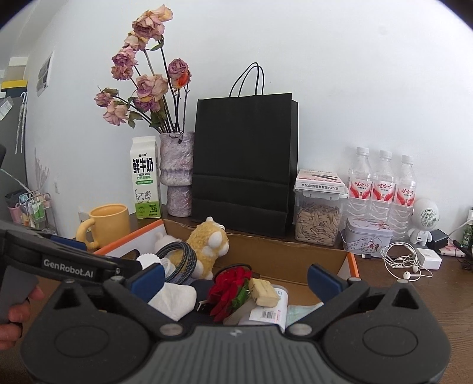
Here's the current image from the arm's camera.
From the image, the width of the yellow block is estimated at 27mm.
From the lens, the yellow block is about 190mm away.
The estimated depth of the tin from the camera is 401mm.
